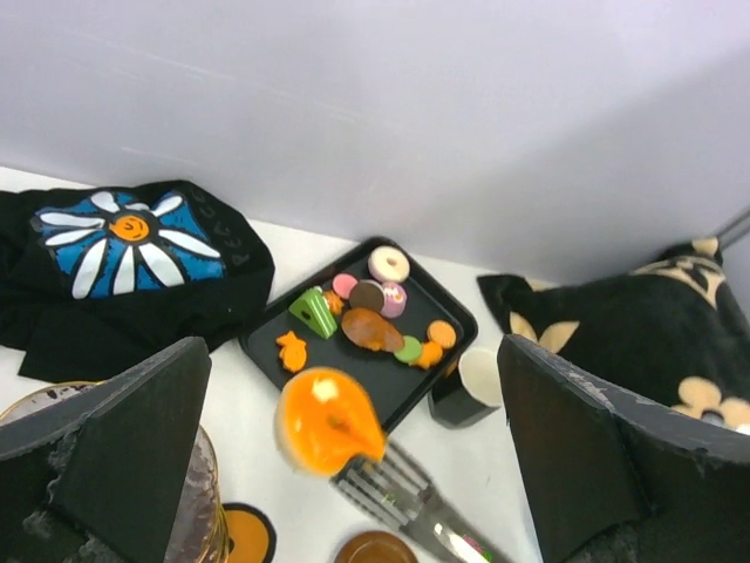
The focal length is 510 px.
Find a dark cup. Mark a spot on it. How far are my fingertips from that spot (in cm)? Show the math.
Where the fingertips would meet: pixel (352, 346), depth ≈ 14.9 cm
Dark cup: pixel (463, 398), depth ≈ 64.5 cm
Ahead = object depth - fingertip depth = 64.5 - 14.9 = 49.6 cm
Right of the fingertips ≈ 13.5 cm
Down from the fingertips ≈ 12.8 cm
Straight-line distance = sqrt(ahead^2 + right^2 + down^2) = sqrt(49.6^2 + 13.5^2 + 12.8^2) = 53.0 cm
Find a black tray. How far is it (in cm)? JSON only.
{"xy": [394, 381], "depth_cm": 73.2}
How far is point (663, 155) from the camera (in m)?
0.75
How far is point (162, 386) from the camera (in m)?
0.11
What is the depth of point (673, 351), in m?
0.70
